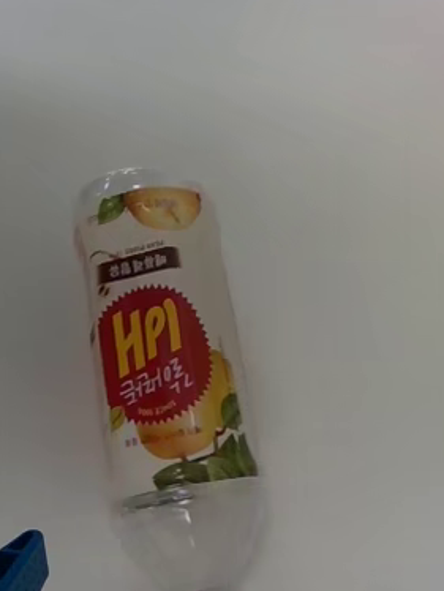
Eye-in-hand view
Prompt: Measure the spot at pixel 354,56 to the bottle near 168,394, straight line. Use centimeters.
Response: Roughly 29.9 cm

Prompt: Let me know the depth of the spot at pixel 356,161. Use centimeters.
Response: Roughly 40.0 cm

